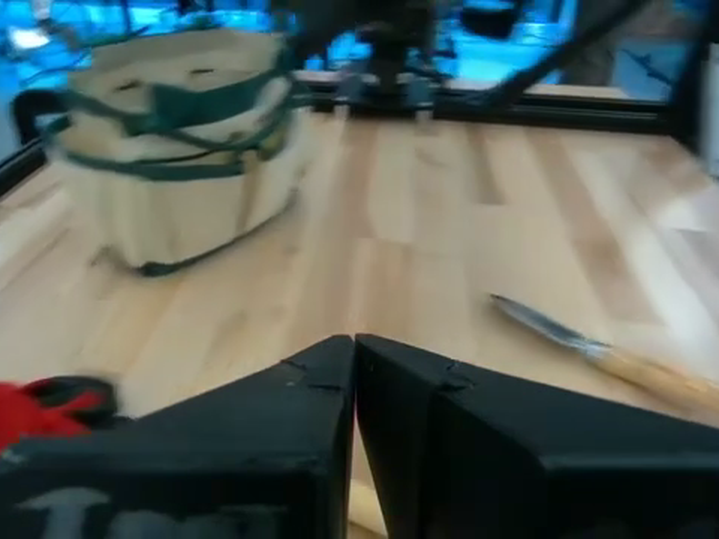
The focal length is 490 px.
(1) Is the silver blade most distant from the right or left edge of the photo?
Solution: left
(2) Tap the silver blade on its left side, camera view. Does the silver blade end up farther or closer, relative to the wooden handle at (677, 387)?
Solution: closer
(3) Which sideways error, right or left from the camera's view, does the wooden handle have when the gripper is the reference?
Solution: right
